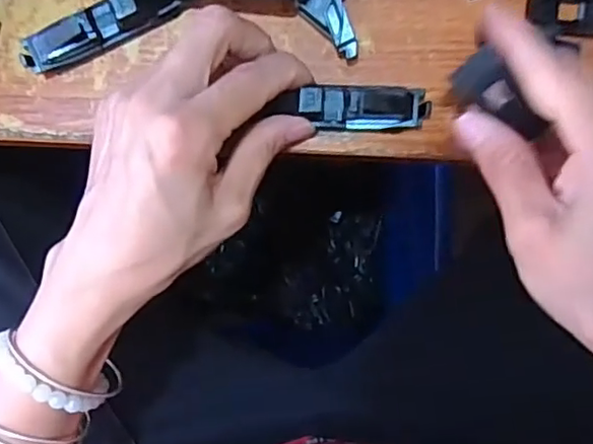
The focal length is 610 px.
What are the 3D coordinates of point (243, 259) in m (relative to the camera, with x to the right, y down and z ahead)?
(-0.073, 0.049, 0.780)

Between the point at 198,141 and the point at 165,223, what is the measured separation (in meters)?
0.034

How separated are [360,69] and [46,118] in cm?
14.6

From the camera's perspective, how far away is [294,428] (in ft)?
1.358

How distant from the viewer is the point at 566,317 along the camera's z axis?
0.784 feet

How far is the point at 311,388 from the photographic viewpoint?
432mm

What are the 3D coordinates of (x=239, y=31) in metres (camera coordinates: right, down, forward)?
(-0.024, -0.074, 0.245)

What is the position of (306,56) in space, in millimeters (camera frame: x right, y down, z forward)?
(2, -74, 287)

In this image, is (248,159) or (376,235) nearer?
(248,159)

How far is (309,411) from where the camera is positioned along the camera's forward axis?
0.422m

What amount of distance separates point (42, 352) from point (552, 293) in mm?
206

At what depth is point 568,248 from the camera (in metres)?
0.229

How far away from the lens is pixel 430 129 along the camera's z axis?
0.289 m

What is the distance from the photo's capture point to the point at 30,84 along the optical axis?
0.274 metres

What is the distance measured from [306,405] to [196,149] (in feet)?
0.852

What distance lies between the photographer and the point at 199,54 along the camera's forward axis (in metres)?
0.236

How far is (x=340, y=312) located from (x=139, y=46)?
1.760 feet

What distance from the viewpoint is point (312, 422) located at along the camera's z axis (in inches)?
16.48
